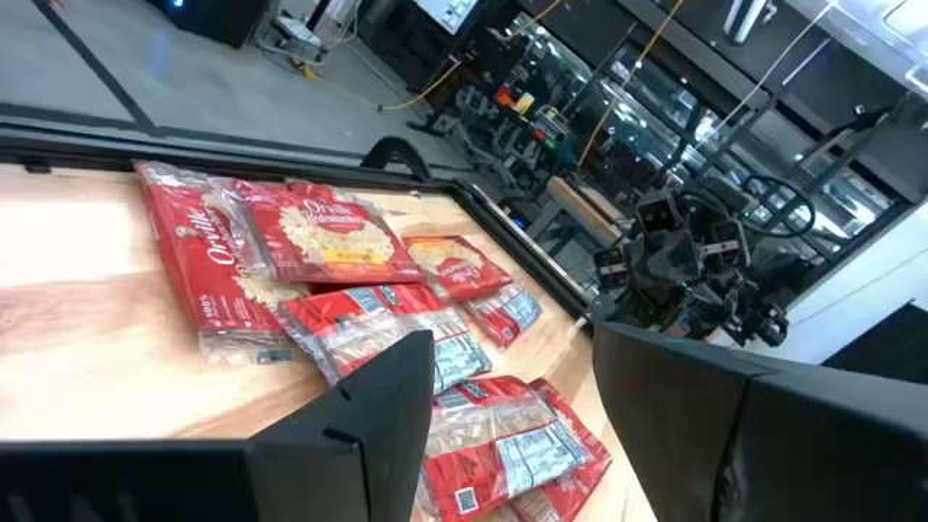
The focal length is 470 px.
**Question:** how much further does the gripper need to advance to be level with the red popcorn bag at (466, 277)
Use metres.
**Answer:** Roughly 0.376 metres.

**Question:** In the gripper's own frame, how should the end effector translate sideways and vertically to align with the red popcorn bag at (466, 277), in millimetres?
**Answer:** Move 14 millimetres to the left and 130 millimetres down.

